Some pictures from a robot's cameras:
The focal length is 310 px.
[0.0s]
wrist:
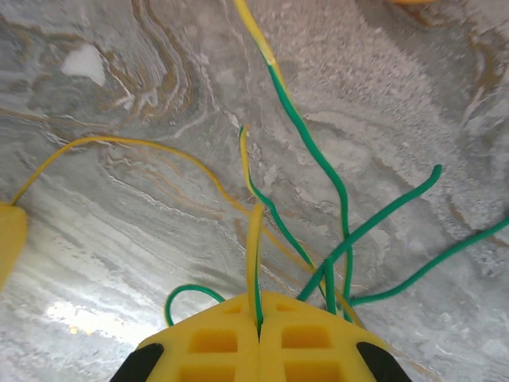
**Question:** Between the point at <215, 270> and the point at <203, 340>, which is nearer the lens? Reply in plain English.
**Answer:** Of the point at <215, 270> and the point at <203, 340>, the one nearer the lens is the point at <203, 340>.

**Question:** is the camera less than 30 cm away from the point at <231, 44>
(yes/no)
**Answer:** yes

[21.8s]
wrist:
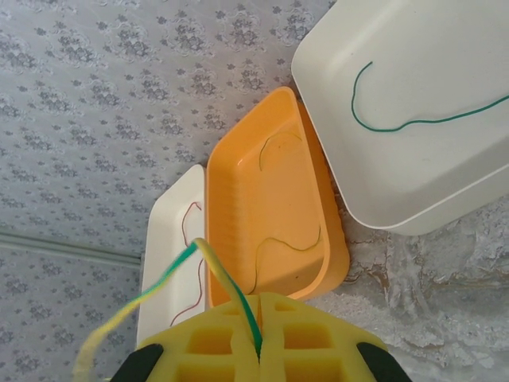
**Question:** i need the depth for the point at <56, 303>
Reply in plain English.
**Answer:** The z-distance from the camera to the point at <56, 303> is 81.1 cm.

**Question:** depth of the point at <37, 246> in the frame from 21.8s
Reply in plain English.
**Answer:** The point at <37, 246> in the frame from 21.8s appears at a camera distance of 84.7 cm.

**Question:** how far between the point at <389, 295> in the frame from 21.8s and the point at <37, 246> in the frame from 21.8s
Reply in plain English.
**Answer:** From the point at <389, 295> in the frame from 21.8s to the point at <37, 246> in the frame from 21.8s it is 90.2 cm.

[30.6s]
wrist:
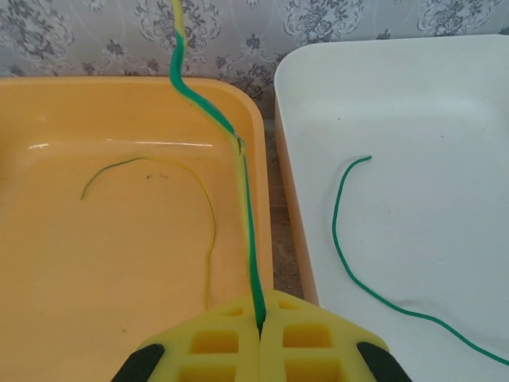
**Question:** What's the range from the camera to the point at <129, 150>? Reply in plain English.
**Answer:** Measured from the camera, the point at <129, 150> is 29.0 cm away.

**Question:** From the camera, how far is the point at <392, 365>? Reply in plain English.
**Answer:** The point at <392, 365> lies at roughly 5.6 cm from the camera.

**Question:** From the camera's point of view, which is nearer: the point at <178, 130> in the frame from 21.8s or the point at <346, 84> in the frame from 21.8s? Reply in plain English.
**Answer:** Of the point at <178, 130> in the frame from 21.8s and the point at <346, 84> in the frame from 21.8s, nearest the camera position is the point at <346, 84> in the frame from 21.8s.

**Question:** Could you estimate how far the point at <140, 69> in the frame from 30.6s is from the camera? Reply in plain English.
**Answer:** The distance from the camera to the point at <140, 69> in the frame from 30.6s is 27.7 cm.

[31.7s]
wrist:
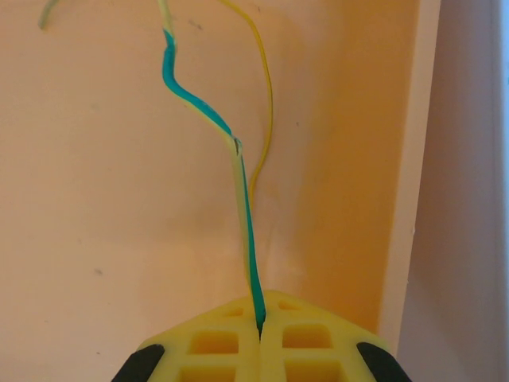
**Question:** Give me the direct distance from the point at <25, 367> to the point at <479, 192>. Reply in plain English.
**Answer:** The actual distance between the point at <25, 367> and the point at <479, 192> is close to 24.0 cm.

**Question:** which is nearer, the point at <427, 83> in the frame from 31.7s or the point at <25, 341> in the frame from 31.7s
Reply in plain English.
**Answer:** The nearer to the camera, of the point at <427, 83> in the frame from 31.7s and the point at <25, 341> in the frame from 31.7s, is the point at <427, 83> in the frame from 31.7s.

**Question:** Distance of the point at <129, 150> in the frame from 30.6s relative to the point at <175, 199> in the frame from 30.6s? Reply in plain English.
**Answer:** The segment joining the point at <175, 199> in the frame from 30.6s and the point at <129, 150> in the frame from 30.6s has a length of 6.9 cm.

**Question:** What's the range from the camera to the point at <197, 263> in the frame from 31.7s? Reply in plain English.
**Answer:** Relative to the camera, the point at <197, 263> in the frame from 31.7s sits at a depth of 14.6 cm.

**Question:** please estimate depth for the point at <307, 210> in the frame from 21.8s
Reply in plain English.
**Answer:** From the lens, the point at <307, 210> in the frame from 21.8s is about 48.7 cm away.

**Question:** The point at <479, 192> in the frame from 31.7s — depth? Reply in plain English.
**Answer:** The z-distance from the camera to the point at <479, 192> in the frame from 31.7s is 17.2 cm.

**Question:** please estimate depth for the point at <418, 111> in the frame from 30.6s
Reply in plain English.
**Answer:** The point at <418, 111> in the frame from 30.6s has a depth from the camera of 31.8 cm.

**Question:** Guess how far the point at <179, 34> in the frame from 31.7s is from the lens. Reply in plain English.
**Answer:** The distance from the camera to the point at <179, 34> in the frame from 31.7s is 15.9 cm.

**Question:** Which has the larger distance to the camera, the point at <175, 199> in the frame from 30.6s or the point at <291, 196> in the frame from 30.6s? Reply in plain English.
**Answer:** Of the point at <175, 199> in the frame from 30.6s and the point at <291, 196> in the frame from 30.6s, the one with the larger depth is the point at <175, 199> in the frame from 30.6s.

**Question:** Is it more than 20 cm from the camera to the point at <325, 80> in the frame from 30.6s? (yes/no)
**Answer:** yes

